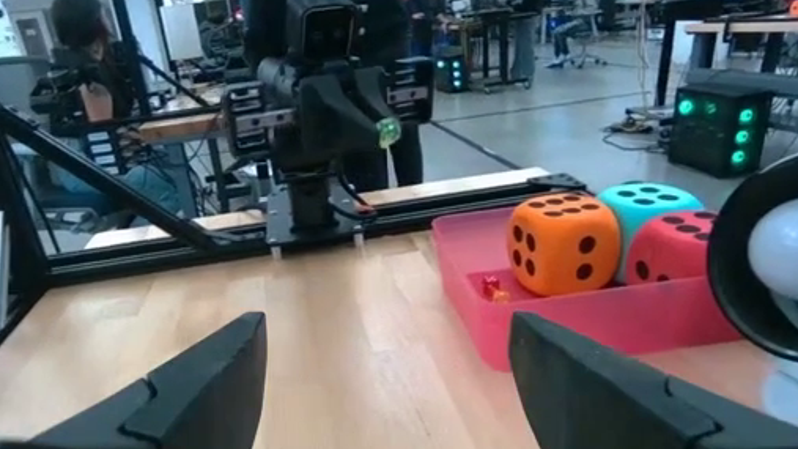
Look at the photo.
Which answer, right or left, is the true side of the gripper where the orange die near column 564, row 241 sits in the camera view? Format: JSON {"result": "right"}
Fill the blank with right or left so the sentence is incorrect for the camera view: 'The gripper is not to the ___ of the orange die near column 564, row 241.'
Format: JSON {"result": "left"}
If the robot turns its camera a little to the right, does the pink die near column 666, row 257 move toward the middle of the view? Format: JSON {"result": "yes"}
